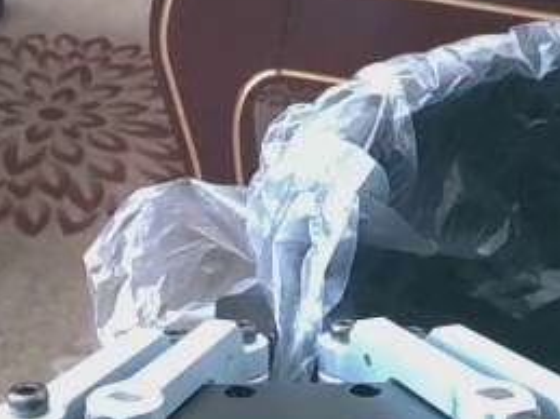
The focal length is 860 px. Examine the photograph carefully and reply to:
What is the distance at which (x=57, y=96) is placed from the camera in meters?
1.242

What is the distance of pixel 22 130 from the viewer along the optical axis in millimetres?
1150

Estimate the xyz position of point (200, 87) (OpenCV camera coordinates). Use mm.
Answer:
(-71, -109, 748)

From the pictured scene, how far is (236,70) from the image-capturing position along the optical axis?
0.734 metres

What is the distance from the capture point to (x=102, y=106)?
123.3 centimetres

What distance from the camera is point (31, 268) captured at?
931mm

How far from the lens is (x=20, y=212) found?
100.5 centimetres

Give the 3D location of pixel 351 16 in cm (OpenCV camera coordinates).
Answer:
(5.9, -16.0, 69.5)

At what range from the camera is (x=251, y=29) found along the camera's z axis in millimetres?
709

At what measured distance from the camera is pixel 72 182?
107.0 cm

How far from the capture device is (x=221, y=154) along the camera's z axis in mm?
788

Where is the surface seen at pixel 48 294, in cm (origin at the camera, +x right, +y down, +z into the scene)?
(-24.4, 8.9, 90.1)
